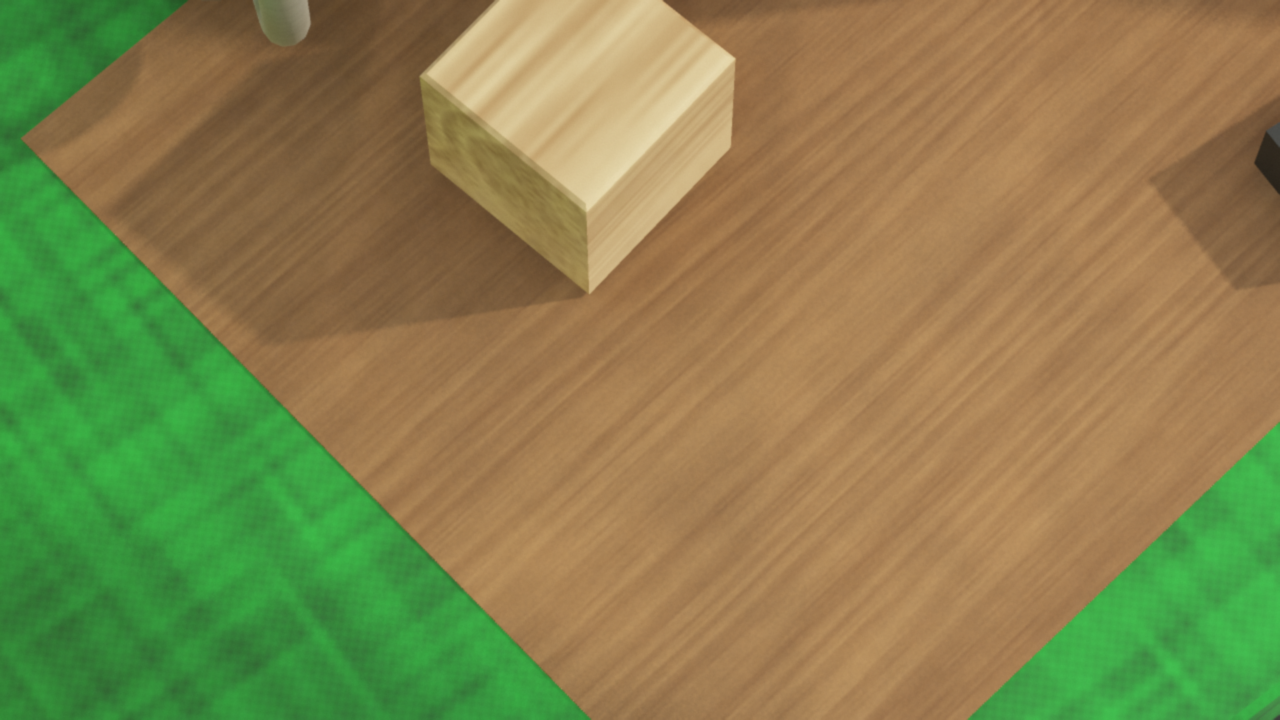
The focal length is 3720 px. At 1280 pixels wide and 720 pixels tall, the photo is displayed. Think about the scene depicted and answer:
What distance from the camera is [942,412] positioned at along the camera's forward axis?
0.78 meters

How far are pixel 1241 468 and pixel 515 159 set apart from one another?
0.540 ft

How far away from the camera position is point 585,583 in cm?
76.5

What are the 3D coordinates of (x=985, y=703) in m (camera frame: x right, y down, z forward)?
(0.070, 0.070, 0.756)

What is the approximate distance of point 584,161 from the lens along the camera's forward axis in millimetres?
749

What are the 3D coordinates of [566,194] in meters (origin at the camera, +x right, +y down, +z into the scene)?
(-0.015, -0.033, 0.748)

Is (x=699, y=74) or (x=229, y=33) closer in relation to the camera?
(x=699, y=74)

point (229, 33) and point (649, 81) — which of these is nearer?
point (649, 81)

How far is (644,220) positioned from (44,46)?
0.456 ft

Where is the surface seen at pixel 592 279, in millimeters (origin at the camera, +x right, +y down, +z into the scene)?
(-10, -17, 782)

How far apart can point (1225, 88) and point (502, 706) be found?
20.8 cm

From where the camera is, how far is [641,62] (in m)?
0.76

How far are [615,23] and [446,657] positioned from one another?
13.4 cm

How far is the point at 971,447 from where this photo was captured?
0.78 metres

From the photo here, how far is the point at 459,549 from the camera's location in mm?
768

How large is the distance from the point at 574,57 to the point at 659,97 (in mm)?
20

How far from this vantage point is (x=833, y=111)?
804mm

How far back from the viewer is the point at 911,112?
2.636ft

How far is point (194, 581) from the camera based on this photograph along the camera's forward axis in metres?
0.77

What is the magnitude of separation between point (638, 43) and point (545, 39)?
19 mm
